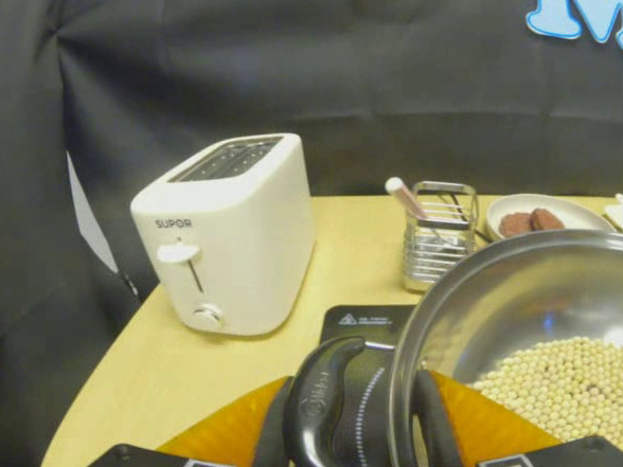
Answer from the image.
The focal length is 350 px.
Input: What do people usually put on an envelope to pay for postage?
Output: A postage stamp
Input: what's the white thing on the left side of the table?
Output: It's a white two-slot toaster.
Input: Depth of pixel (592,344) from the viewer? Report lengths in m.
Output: 0.180
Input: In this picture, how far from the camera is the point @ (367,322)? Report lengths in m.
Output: 0.272
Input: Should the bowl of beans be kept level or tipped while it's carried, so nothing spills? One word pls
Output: Level
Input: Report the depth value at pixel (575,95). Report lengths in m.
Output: 0.425
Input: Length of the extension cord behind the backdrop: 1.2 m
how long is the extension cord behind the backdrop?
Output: 1.2 m
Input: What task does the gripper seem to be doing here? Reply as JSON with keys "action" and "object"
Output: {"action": "holding by the rim", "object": "metal bowl of beans"}
